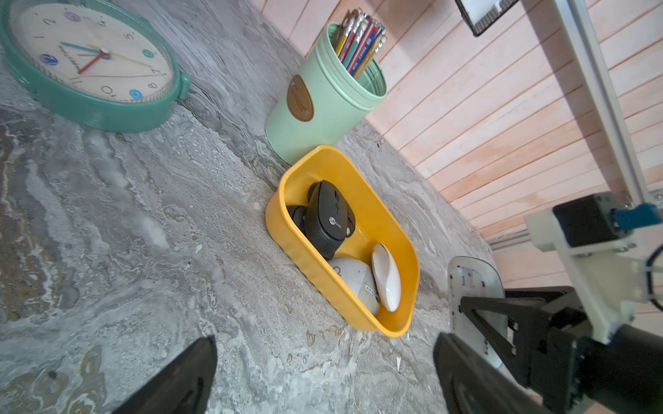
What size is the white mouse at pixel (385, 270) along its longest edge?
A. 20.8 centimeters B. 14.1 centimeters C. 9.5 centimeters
C.
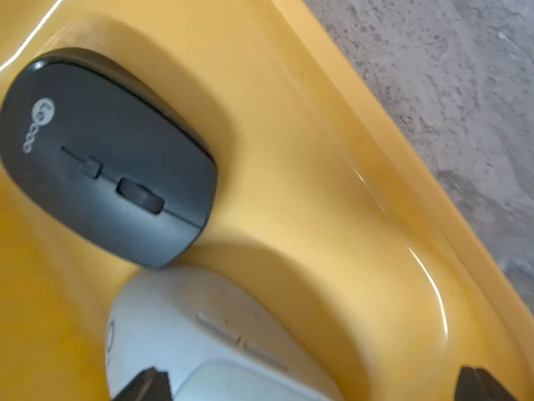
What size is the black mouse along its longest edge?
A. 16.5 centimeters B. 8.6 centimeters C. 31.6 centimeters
B.
